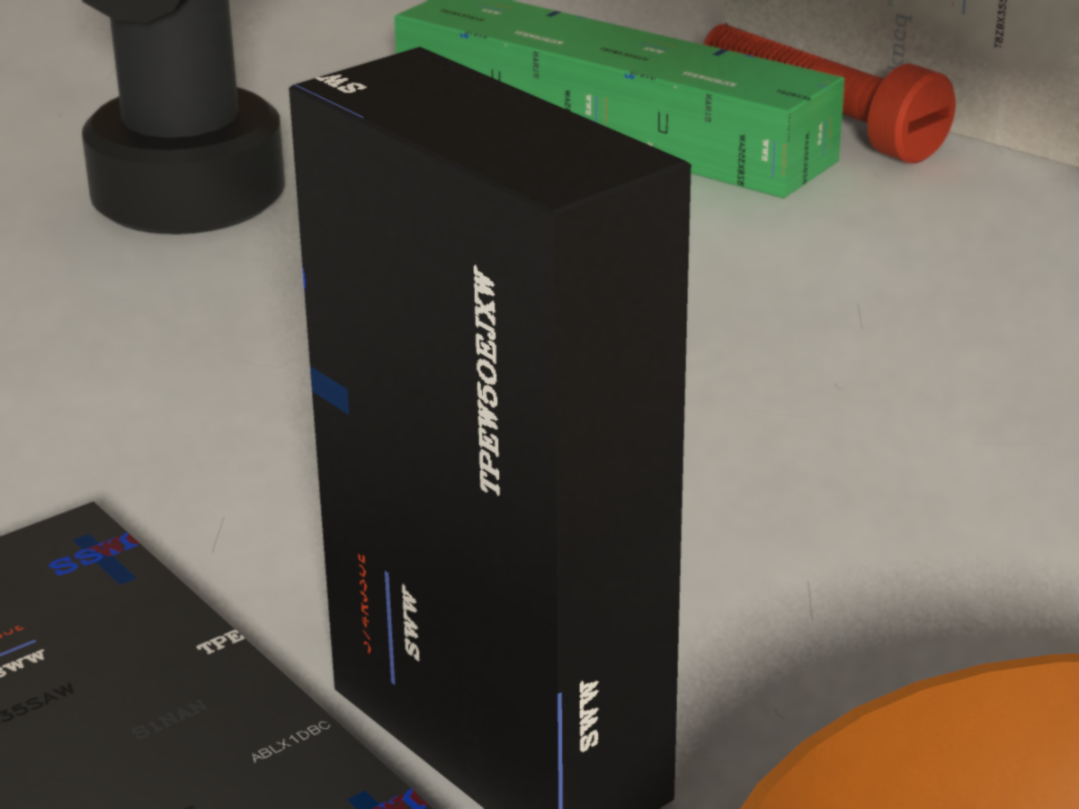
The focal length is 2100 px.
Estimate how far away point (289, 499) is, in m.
0.64
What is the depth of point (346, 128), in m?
0.46
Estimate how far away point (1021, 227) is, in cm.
80.2
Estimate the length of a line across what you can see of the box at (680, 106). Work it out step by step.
Physical size ~ 20.1 cm
Edge pixels: (396, 41), (839, 143)
Size in the image = sqrt((839 - 396)**2 + (143 - 41)**2) = 455 px
